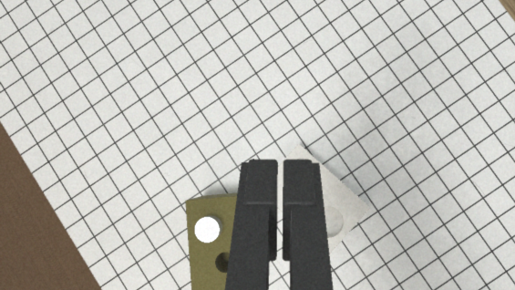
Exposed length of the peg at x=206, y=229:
1.3 cm
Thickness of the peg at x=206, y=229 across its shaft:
2.1 cm
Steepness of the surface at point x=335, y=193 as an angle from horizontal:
0 deg
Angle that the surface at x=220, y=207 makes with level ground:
0 deg
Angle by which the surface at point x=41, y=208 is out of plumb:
0 deg
